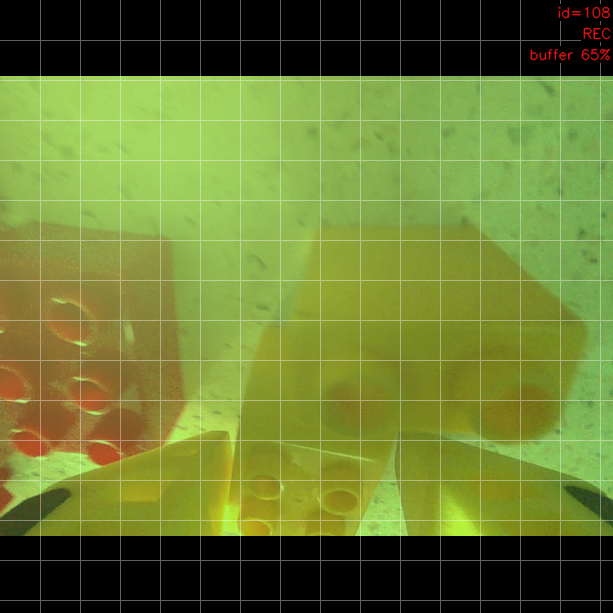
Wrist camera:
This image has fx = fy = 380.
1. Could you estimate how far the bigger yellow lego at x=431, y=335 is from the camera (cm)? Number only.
3.9
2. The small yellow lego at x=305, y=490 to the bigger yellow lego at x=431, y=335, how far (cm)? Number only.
5.0
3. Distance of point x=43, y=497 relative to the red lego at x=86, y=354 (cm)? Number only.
2.4
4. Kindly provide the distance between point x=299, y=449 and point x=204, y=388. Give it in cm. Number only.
3.7
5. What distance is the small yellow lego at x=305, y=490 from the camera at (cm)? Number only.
7.4
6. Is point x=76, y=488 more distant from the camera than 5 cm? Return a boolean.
true
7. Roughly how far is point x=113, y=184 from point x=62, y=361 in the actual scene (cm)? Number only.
3.6
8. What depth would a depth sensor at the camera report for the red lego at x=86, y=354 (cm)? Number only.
6.8
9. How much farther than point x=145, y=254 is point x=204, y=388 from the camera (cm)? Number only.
2.8
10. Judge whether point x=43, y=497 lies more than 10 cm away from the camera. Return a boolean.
false
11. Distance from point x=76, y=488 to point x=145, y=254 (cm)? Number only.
4.2
